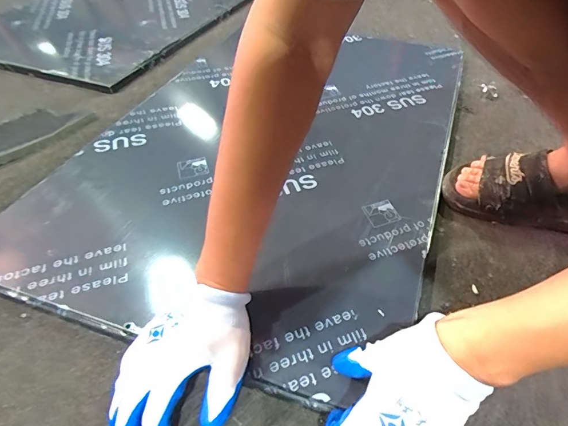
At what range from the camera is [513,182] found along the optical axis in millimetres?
479

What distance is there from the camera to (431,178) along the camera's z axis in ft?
1.837

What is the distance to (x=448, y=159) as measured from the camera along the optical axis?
0.591 m

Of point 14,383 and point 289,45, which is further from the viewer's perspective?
point 14,383

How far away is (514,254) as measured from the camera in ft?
1.568

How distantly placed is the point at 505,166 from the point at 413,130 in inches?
7.55

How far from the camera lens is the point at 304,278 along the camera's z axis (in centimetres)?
45.2

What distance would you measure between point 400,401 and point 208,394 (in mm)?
161

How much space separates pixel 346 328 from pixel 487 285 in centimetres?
19.7

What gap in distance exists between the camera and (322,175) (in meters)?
0.585

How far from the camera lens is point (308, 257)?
47.2cm

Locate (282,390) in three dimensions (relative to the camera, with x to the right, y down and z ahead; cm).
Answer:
(0.1, 17.4, 37.3)

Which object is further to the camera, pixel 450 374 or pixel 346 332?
pixel 346 332

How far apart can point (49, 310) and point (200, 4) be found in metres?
0.951

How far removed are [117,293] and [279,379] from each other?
0.704 ft

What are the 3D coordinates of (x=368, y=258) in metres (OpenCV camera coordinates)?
(0.109, 0.058, 0.466)

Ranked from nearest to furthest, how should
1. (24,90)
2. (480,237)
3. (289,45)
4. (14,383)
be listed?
(289,45) < (14,383) < (480,237) < (24,90)

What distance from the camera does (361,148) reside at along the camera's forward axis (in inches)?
24.63

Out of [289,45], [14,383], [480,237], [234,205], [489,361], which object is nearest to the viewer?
[489,361]

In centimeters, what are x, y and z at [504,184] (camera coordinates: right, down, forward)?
(30.9, -4.0, 48.6)

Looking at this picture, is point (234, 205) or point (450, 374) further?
point (234, 205)

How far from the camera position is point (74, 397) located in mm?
413

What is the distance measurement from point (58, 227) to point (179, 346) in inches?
11.23
